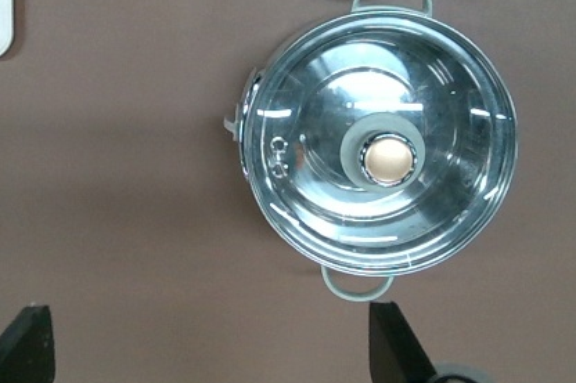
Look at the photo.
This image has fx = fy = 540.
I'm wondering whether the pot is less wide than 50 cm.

yes

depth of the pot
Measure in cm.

~43.8 cm

